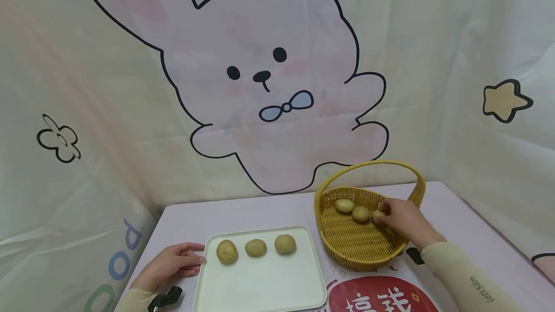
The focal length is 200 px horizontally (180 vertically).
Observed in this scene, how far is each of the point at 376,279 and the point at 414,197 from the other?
0.236 metres

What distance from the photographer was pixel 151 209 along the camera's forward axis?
0.744 metres

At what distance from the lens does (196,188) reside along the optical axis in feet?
2.329

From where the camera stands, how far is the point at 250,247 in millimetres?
532

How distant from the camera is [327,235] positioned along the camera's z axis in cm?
57.7

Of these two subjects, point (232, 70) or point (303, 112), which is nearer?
point (232, 70)

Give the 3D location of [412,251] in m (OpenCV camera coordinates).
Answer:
(0.327, 0.247, 0.478)

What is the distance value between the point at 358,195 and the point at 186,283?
54.8 centimetres

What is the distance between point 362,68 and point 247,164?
45.6 cm

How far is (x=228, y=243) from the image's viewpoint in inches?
21.17

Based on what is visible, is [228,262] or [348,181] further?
[348,181]

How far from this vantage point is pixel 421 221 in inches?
17.79

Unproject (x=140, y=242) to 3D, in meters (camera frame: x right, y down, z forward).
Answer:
(-0.416, 0.290, 0.624)

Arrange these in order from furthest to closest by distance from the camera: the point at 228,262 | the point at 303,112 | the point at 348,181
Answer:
1. the point at 348,181
2. the point at 303,112
3. the point at 228,262

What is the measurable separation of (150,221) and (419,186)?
2.690ft

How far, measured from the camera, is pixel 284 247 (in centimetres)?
53.2

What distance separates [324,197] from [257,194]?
24.1cm

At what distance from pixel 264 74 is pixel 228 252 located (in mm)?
522

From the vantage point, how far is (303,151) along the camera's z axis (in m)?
0.642

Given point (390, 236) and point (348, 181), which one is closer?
point (390, 236)

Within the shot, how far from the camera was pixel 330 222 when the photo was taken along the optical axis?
61.2 centimetres

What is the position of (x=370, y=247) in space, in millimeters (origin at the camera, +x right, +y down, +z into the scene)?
(256, 266, 540)

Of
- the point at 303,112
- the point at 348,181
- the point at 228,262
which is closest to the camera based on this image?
the point at 228,262
